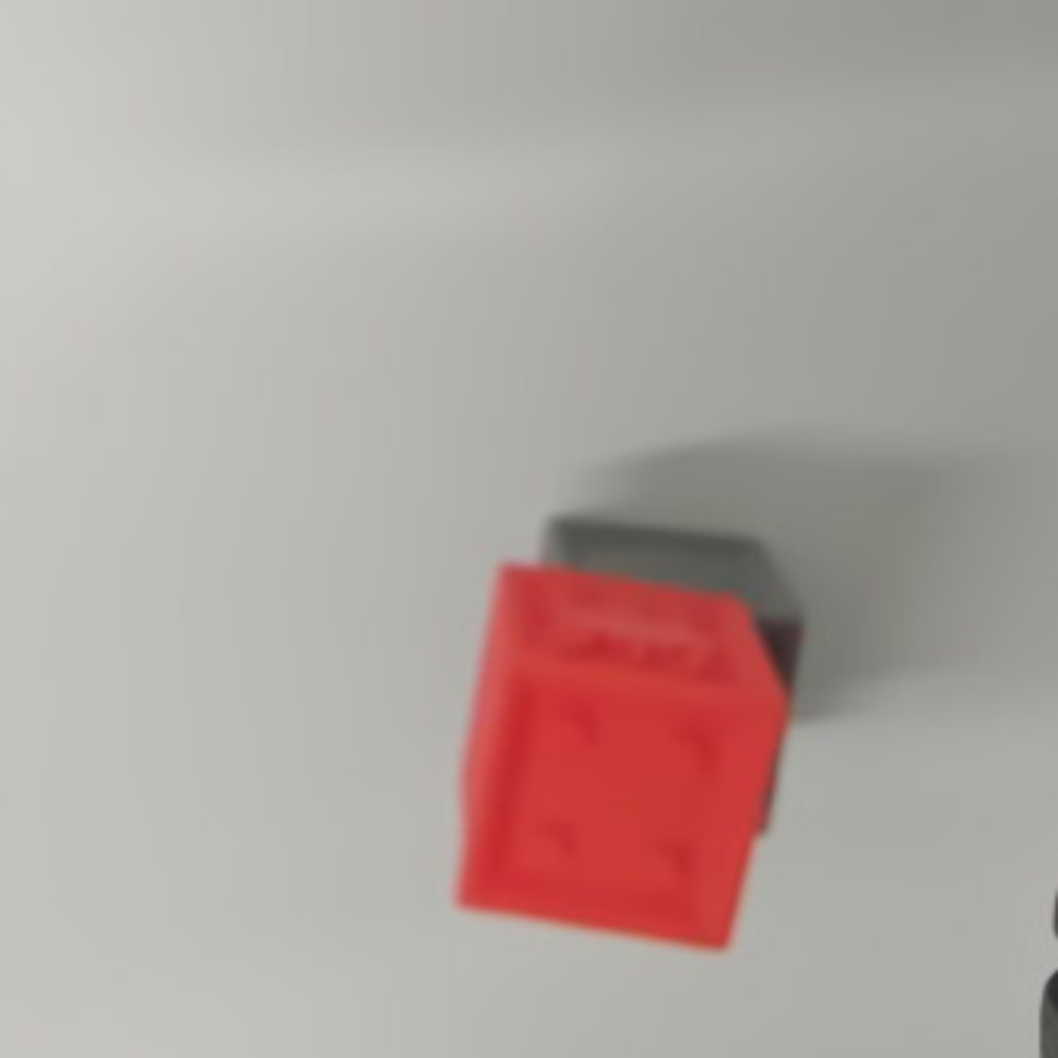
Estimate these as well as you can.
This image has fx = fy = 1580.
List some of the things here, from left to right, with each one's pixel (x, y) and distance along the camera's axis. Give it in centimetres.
1. red block: [624, 743], 30.1 cm
2. dark gray block: [740, 568], 38.1 cm

